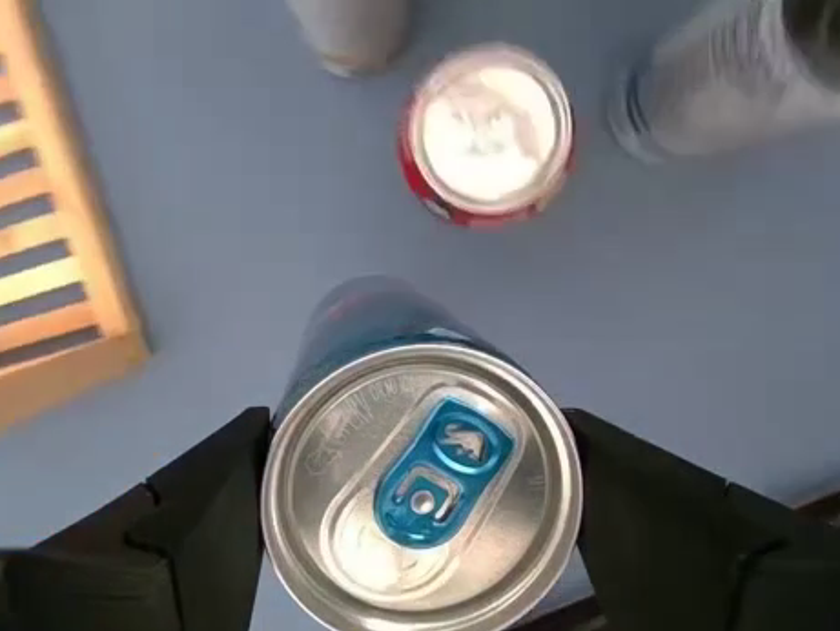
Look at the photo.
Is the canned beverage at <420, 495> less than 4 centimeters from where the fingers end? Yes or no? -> Yes.
